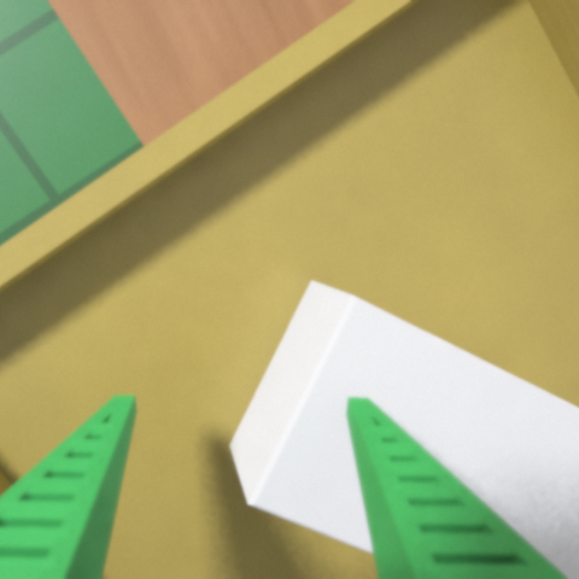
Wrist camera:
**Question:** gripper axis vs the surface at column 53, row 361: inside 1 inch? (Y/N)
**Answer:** N.

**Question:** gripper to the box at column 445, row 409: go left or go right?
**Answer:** The box? right.

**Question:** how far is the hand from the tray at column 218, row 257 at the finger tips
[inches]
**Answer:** I estimate 1.7 inches.

